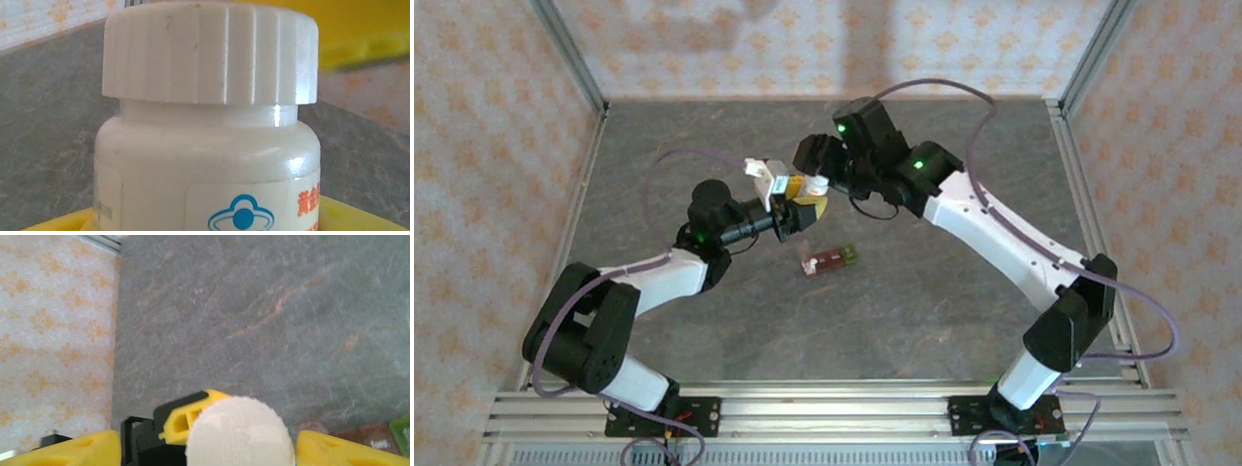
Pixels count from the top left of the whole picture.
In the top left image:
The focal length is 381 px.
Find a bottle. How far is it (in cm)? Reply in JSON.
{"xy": [207, 164], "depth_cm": 5.4}
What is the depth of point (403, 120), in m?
0.684
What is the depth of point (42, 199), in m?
0.353
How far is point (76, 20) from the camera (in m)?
0.720
